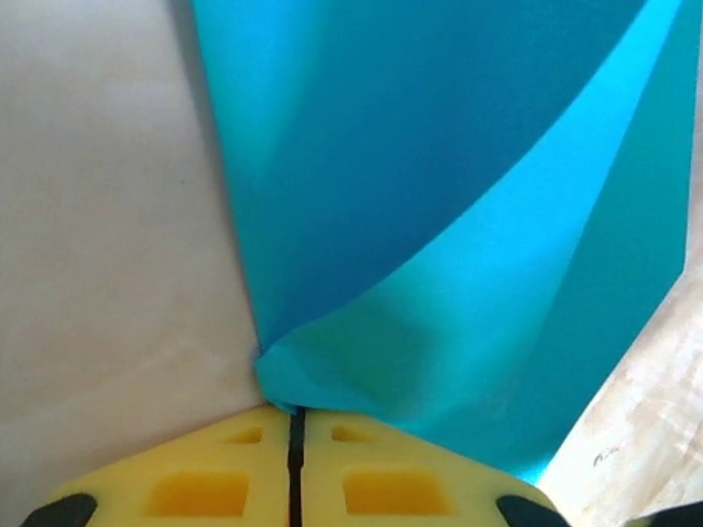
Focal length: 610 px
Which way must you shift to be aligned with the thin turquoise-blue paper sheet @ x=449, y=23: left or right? right
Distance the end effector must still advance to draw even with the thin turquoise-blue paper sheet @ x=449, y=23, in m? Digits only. 0.007
